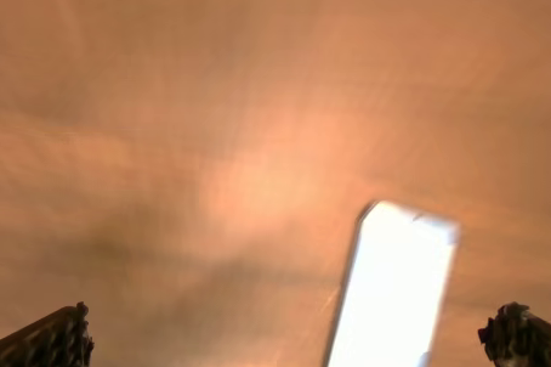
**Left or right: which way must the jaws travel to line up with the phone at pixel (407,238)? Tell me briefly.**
From what I can see, right.

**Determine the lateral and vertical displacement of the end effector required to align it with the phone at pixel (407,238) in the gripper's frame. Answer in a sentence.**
Move 105 mm to the right and 103 mm down.

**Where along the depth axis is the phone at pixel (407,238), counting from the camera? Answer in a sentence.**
Its depth is about 319 mm.

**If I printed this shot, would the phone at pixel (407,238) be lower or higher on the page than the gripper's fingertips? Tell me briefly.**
The phone at pixel (407,238) is higher in the shot.

